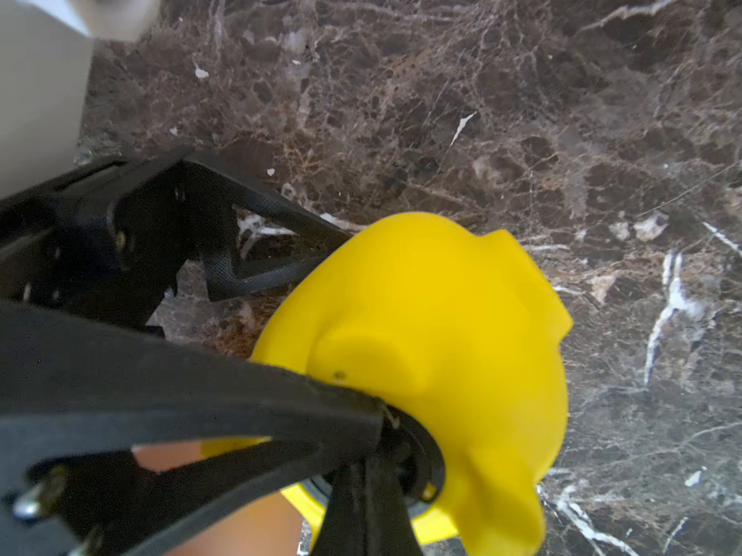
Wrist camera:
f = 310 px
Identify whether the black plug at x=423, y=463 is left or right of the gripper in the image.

right

